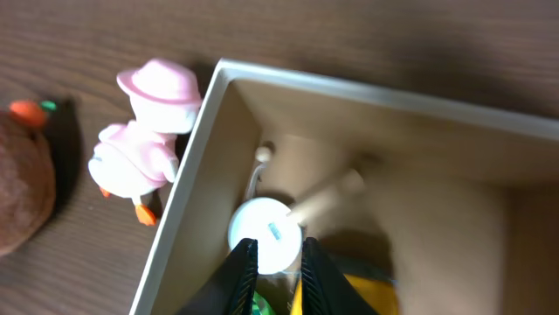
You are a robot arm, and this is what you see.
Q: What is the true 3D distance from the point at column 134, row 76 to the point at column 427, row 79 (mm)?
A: 219 mm
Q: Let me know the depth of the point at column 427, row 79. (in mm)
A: 218 mm
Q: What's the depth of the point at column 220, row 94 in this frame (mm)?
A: 133 mm
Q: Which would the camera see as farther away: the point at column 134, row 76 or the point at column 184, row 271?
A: The point at column 134, row 76
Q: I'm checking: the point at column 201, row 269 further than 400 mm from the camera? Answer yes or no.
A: No
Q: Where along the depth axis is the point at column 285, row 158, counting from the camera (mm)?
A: 220 mm
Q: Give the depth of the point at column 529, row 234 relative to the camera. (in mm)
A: 165 mm
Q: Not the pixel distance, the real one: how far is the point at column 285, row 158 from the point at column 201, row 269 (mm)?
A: 98 mm
